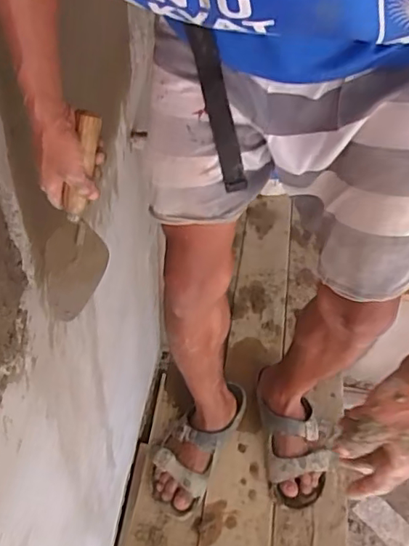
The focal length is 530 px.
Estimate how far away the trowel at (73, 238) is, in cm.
68.2
